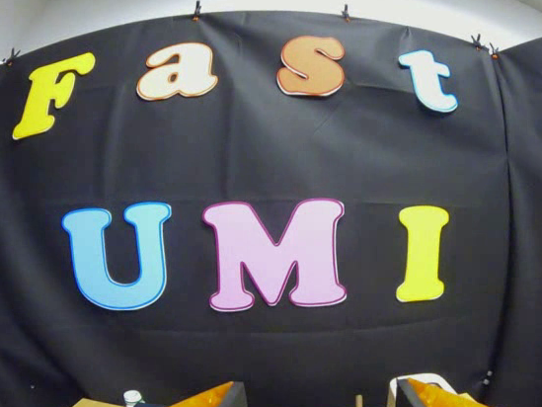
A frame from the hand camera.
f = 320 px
**Estimate the camera's range to the spot at pixel (x=303, y=211). In cm, please. Round it.**
roughly 84 cm

**Estimate the camera's range to the spot at pixel (x=489, y=73). In cm, please. Round it.**
roughly 101 cm

**Estimate the camera's range to the spot at pixel (x=525, y=337). In cm, please. Round it.**
roughly 72 cm

**Estimate the camera's range to the white-capped bottle near (x=132, y=397). In cm, please. Round it.**
roughly 51 cm

**Estimate the camera's range to the spot at pixel (x=477, y=129). In cm, please. Round it.**
roughly 95 cm

**Estimate the camera's range to the spot at pixel (x=151, y=238). In cm, please. Round it.**
roughly 82 cm

